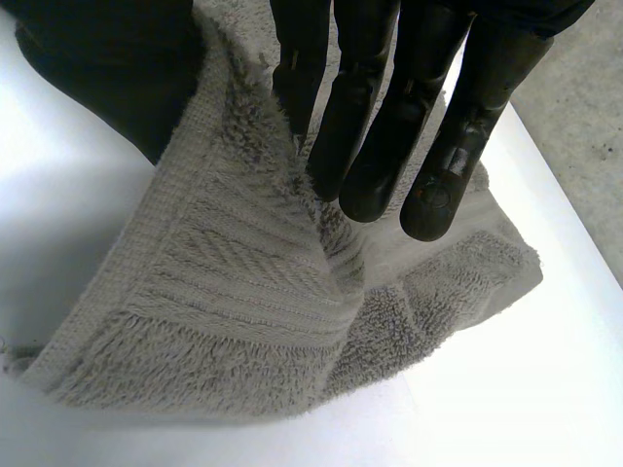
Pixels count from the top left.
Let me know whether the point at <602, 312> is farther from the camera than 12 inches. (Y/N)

Y.

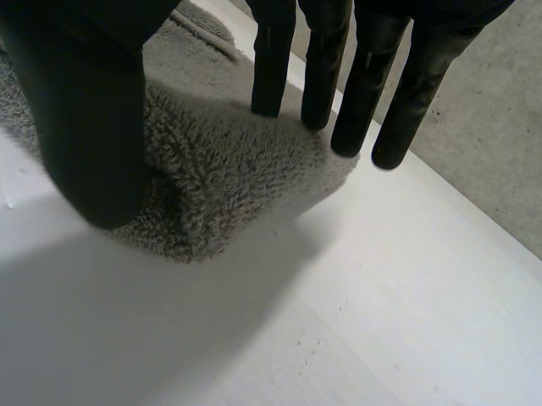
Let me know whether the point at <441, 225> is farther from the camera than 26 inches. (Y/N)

N.

